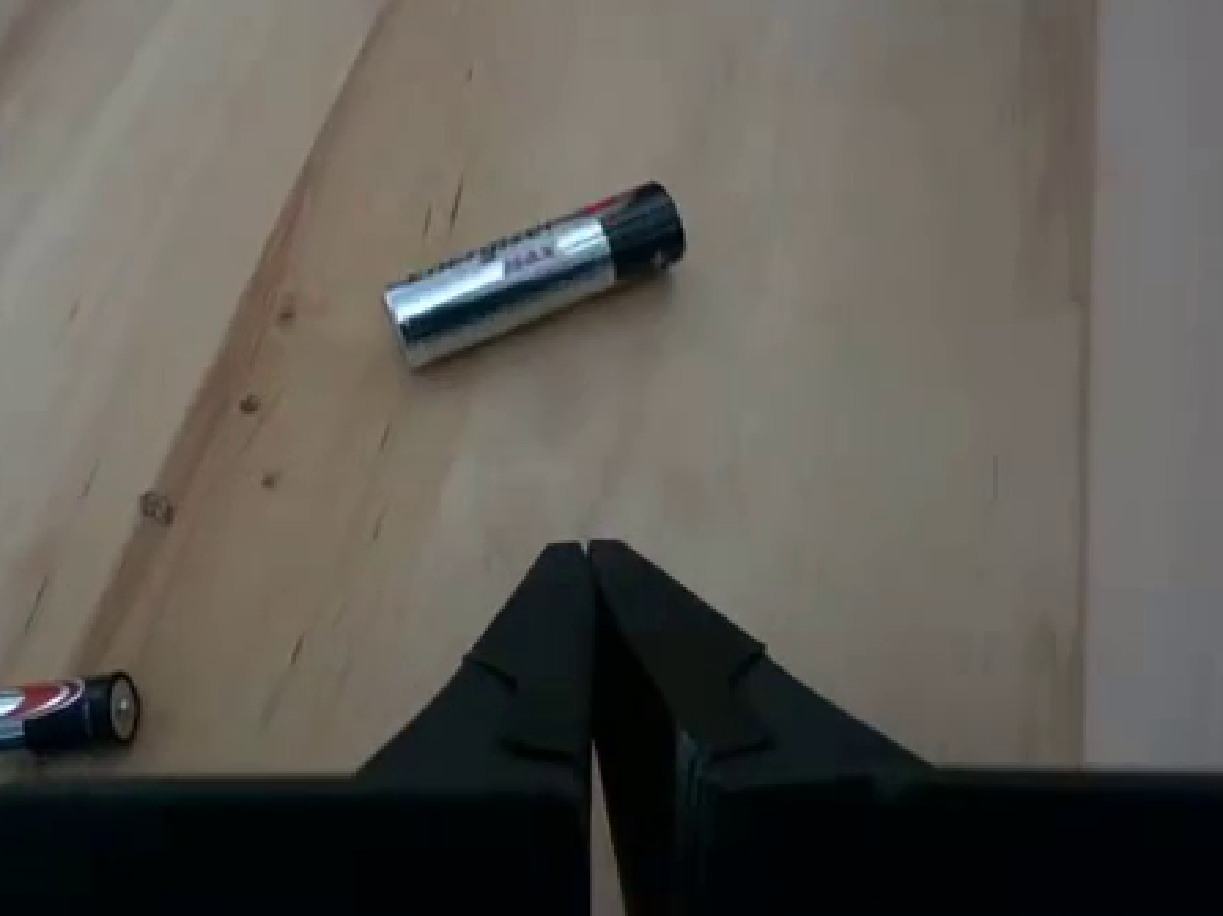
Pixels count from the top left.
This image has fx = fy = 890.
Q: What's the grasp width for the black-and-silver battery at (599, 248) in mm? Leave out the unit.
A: 14
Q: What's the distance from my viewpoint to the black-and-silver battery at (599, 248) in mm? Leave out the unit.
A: 143
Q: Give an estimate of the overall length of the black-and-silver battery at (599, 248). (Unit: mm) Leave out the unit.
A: 49
